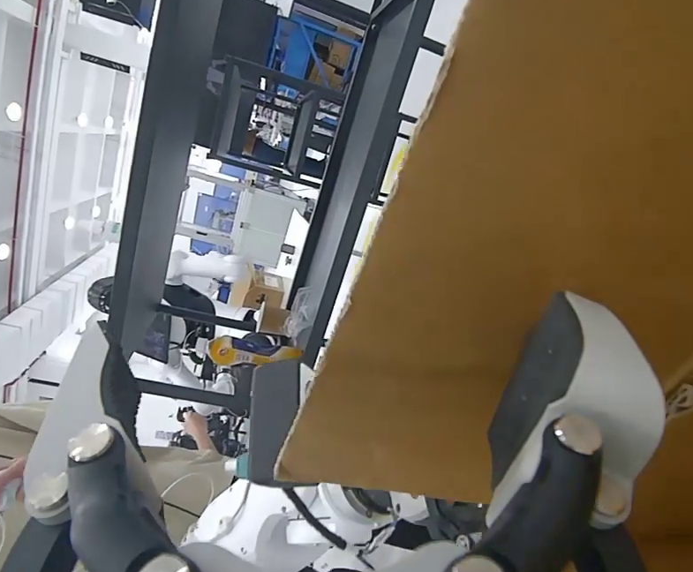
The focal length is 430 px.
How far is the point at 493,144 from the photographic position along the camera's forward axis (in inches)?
3.99

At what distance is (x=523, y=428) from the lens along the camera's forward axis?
87mm

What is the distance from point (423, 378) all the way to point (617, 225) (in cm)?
7.0

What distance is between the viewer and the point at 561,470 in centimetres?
7.1

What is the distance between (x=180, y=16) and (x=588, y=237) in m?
0.644

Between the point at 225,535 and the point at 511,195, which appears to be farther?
the point at 225,535

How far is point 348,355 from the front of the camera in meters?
0.129

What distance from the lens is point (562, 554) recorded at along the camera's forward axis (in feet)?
0.212

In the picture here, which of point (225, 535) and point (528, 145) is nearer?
point (528, 145)

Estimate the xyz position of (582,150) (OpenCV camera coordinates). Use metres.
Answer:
(0.057, -0.032, 0.103)

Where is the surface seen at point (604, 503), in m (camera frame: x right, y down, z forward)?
(0.047, 0.040, 0.077)

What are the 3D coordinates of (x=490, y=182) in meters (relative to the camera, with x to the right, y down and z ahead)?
(0.035, -0.024, 0.106)

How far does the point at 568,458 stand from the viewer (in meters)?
0.072

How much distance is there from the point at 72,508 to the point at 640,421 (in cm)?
10.2

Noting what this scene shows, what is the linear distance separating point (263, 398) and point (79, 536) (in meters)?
0.172

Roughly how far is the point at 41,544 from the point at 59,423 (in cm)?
2.3

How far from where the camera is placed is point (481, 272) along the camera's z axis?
0.118 metres

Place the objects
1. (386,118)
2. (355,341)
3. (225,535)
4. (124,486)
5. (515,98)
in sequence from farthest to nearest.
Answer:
1. (386,118)
2. (225,535)
3. (355,341)
4. (515,98)
5. (124,486)

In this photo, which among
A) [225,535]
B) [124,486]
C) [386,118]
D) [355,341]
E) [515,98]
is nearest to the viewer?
[124,486]

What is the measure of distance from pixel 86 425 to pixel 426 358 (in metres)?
0.089

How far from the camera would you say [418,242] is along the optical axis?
0.370 feet

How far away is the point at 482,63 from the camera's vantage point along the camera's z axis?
0.093 m

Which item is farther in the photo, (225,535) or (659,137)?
(225,535)
